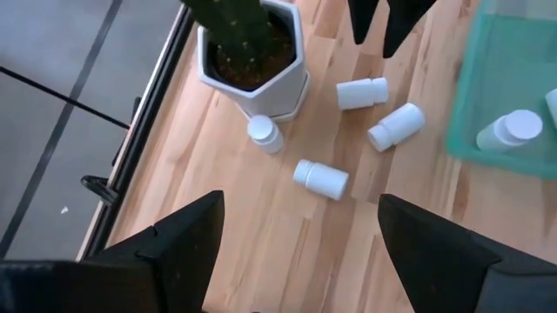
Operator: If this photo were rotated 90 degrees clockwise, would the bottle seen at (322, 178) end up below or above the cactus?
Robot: Below.
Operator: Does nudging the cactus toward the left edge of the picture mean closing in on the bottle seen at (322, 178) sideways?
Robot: No.
